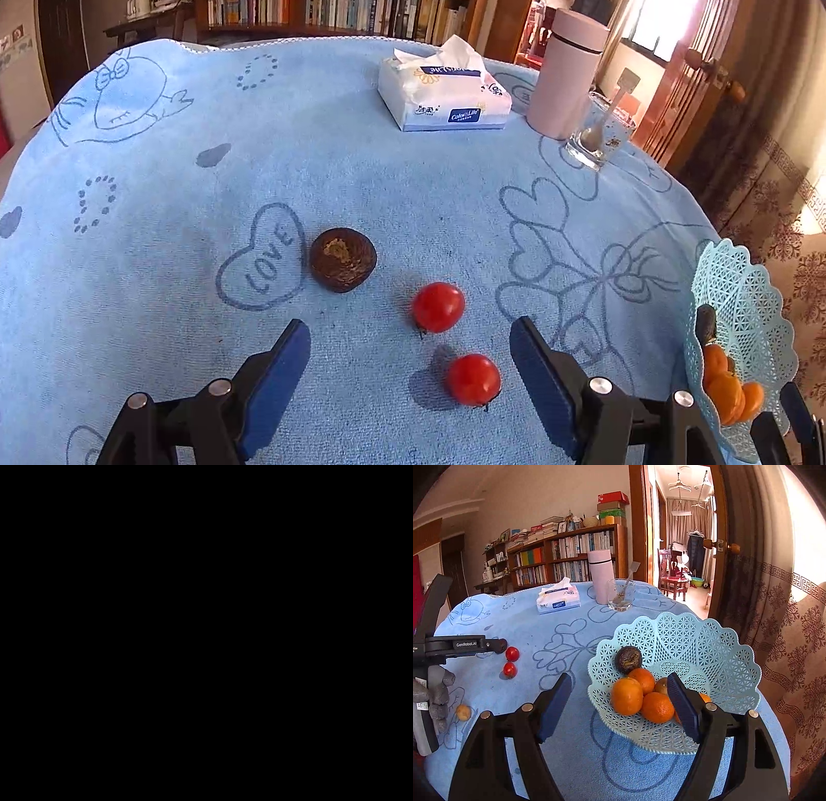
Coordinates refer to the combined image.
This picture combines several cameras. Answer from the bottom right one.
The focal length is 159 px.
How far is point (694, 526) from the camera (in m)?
3.529
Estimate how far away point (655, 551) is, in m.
2.305
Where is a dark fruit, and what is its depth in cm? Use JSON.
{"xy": [628, 659], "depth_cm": 20.5}
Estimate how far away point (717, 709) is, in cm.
6.6
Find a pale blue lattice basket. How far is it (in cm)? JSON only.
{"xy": [717, 646], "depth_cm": 20.8}
